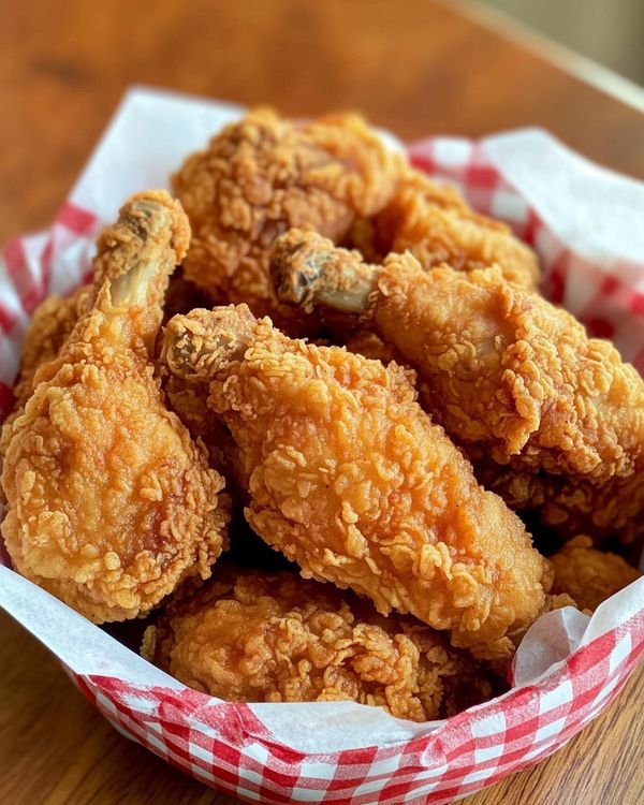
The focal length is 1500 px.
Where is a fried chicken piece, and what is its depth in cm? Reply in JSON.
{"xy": [362, 479], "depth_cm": 36.9}
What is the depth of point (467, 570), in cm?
37.1
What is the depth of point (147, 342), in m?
0.395
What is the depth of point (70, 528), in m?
0.371
